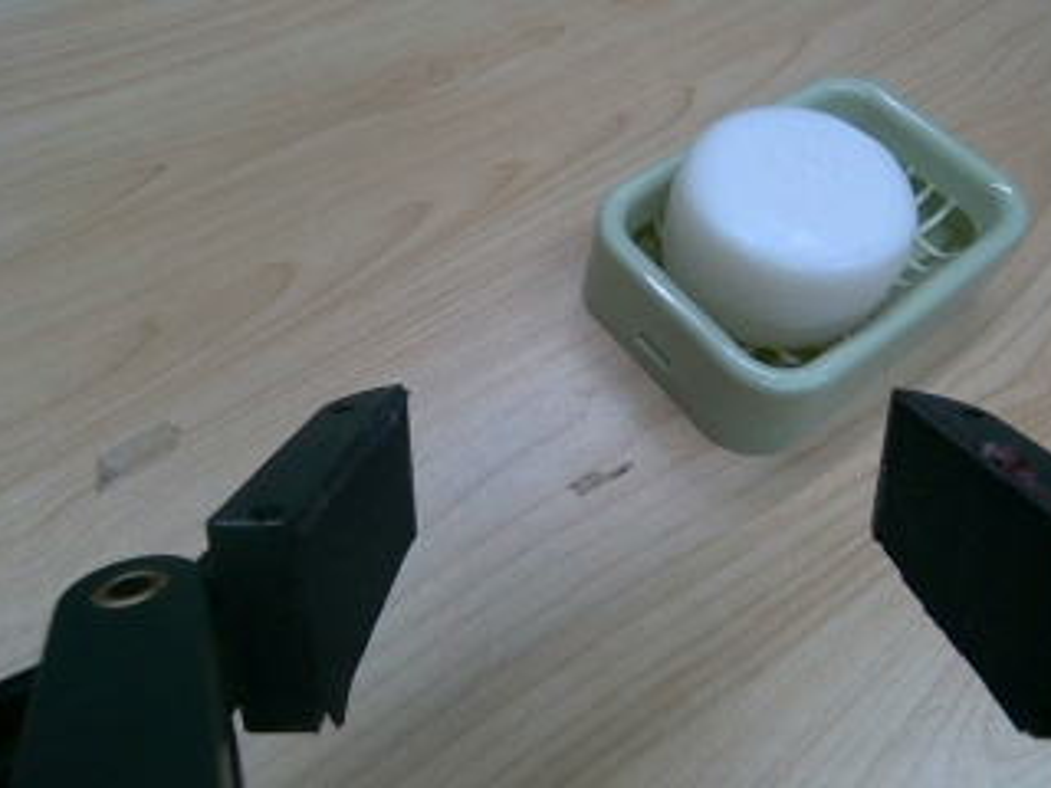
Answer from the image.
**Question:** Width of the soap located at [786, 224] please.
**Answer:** 66 mm

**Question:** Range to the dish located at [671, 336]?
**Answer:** 194 mm

